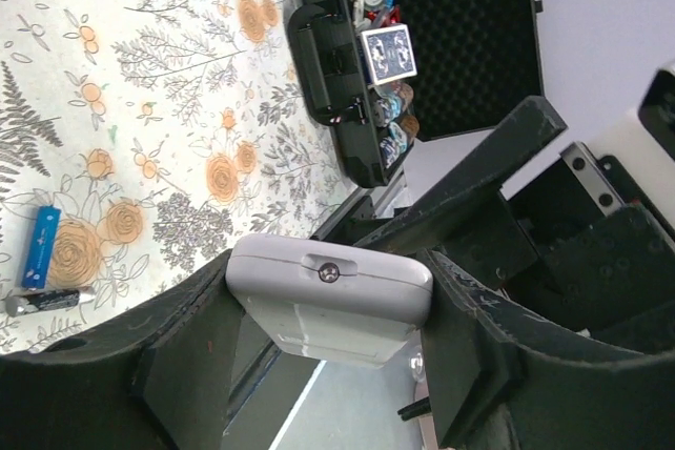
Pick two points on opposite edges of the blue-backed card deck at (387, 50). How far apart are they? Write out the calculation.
Actual size: about 6.4 cm
Endpoints: (382, 29), (394, 80)
Size in the image = sqrt((394 - 382)^2 + (80 - 29)^2) = 52 px
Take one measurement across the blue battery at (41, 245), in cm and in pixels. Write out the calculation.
Actual size: about 4.2 cm
Endpoints: (32, 288), (50, 206)
Size in the image = sqrt((50 - 32)^2 + (288 - 206)^2) = 84 px
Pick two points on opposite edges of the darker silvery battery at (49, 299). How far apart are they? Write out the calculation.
Actual size: about 4.4 cm
Endpoints: (5, 307), (93, 293)
Size in the image = sqrt((93 - 5)^2 + (307 - 293)^2) = 89 px
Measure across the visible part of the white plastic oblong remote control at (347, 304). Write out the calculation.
Actual size: about 5.1 cm
Endpoints: (227, 284), (426, 318)
Size in the image = sqrt((426 - 227)^2 + (318 - 284)^2) = 202 px
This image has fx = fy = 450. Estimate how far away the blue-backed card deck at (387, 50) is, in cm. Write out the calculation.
Distance from the camera = focal length * actual size / size in the image = 450 * 6.4 / 52 = 55.4 cm
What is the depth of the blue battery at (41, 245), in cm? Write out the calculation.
Distance from the camera = focal length * actual size / size in the image = 450 * 4.2 / 84 = 22.5 cm
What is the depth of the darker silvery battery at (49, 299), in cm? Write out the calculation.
Distance from the camera = focal length * actual size / size in the image = 450 * 4.4 / 89 = 22.2 cm
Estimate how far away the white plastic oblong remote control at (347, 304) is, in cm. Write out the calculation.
Distance from the camera = focal length * actual size / size in the image = 450 * 5.1 / 202 = 11.4 cm
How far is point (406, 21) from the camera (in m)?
0.698
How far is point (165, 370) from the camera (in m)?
0.072
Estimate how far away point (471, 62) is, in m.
0.701
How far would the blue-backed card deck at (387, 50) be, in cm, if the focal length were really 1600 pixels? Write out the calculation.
Distance from the camera = focal length * actual size / size in the image = 1600 * 6.4 / 52 = 196.9 cm
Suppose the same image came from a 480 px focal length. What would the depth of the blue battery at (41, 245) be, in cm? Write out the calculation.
Distance from the camera = focal length * actual size / size in the image = 480 * 4.2 / 84 = 24.0 cm
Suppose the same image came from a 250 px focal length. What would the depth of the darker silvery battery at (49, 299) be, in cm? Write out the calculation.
Distance from the camera = focal length * actual size / size in the image = 250 * 4.4 / 89 = 12.4 cm
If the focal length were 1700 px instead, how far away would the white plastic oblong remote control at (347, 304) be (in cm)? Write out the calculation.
Distance from the camera = focal length * actual size / size in the image = 1700 * 5.1 / 202 = 42.9 cm
